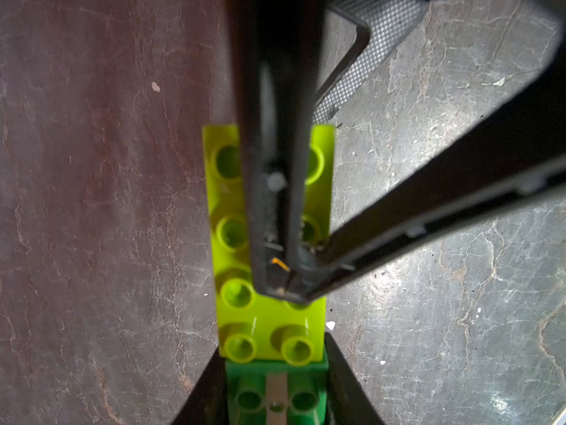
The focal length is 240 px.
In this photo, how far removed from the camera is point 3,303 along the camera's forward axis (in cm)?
24.4

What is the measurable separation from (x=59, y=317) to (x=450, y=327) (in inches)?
15.29

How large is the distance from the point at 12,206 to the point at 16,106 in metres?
0.087

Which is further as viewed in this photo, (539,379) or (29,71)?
(539,379)

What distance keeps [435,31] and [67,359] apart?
0.445 m

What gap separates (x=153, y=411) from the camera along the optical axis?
0.271m

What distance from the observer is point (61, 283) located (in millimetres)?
232

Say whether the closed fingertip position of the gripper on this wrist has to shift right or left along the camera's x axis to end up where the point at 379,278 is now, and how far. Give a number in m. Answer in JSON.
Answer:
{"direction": "right", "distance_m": 0.087}

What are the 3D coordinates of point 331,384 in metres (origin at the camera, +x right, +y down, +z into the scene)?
(0.013, 0.044, 0.066)

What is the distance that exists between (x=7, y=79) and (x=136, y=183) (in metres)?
0.124

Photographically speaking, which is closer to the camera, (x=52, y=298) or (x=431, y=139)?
(x=431, y=139)

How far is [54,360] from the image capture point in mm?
261

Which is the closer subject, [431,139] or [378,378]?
[431,139]

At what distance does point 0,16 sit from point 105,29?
83 mm

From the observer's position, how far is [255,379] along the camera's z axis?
0.071m

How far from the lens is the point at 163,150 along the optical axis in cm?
19.2

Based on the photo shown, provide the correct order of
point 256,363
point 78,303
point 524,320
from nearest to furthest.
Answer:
point 256,363, point 524,320, point 78,303

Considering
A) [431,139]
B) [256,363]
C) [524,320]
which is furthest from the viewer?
[524,320]

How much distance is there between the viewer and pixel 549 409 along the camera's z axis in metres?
0.238

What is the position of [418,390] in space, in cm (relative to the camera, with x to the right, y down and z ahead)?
(13.4, 16.5, 24.1)

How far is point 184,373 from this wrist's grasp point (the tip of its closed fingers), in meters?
0.219

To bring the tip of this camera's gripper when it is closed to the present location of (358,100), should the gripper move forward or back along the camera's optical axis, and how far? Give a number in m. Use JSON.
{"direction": "forward", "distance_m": 0.080}

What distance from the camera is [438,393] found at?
241mm

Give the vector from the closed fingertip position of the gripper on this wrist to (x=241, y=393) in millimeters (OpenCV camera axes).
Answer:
(-9, -2, -28)

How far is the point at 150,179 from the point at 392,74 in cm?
20.3

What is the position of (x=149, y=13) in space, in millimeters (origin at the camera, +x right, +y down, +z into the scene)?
(-96, -134, 167)

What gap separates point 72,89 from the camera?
18.3cm
